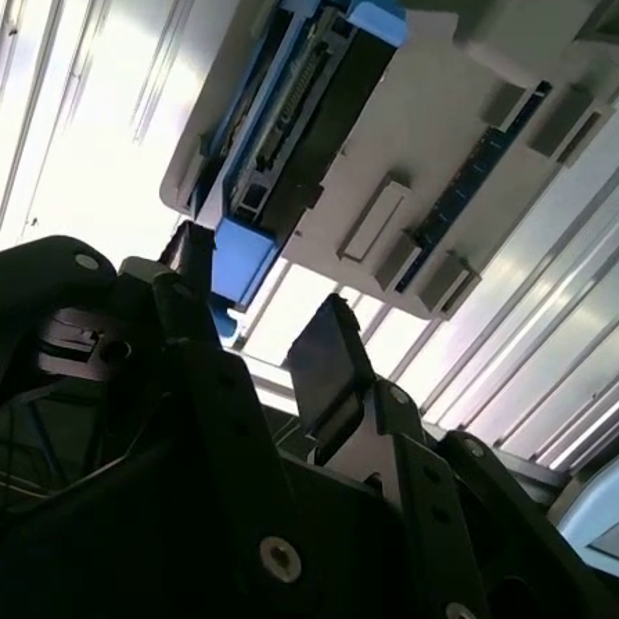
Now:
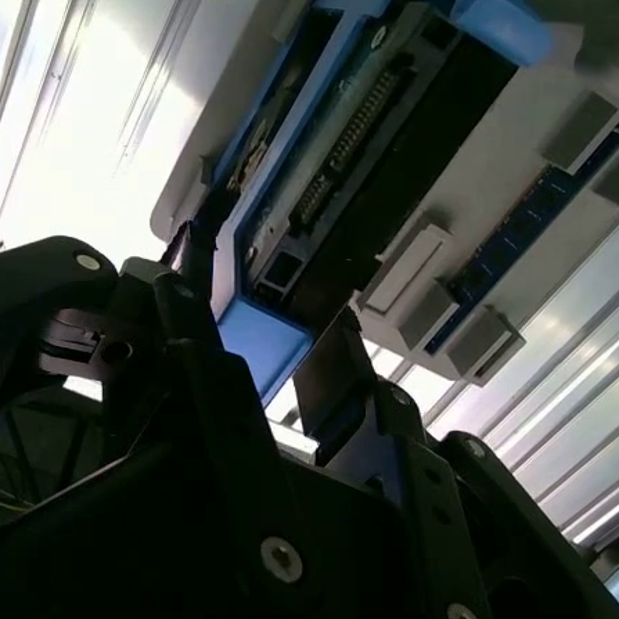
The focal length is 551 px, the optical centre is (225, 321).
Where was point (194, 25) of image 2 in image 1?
[187, 28]
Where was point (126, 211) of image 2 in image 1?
[139, 185]
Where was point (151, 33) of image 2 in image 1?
[152, 35]
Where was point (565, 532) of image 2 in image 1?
[541, 459]
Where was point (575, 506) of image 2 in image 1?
[548, 432]
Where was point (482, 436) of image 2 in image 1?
[458, 372]
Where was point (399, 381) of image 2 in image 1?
[380, 324]
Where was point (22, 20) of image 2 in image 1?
[48, 31]
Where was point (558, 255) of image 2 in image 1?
[506, 204]
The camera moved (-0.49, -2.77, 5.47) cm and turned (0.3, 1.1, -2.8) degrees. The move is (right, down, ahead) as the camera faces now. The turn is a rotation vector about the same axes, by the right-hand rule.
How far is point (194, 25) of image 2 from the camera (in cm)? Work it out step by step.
Same point in image 1: (187, 28)
Lens distortion: small
Corrected for the turn = (187, 28) rotated by (-0.3, -1.1, 2.8) degrees = (191, 30)
Parallax in y = 30 - 25 = 5 px, too small to triangulate
Depth: about 23.5 cm
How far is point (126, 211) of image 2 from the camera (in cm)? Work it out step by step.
Same point in image 1: (139, 185)
Lens distortion: small
Corrected for the turn = (139, 185) rotated by (-0.3, -1.1, 2.8) degrees = (135, 183)
Parallax in y = 183 - 211 = -28 px
Pixels from centre = 183 - 321 = -138 px
Depth = (focal length * move down - pixels from centre * move ahead) / parallax = (551 * (-2.77) - (-138) * 5.47) / (-28) = (-1526.27 - (-754.86)) / (-28) = -771.41 / (-28) = 27.6 cm
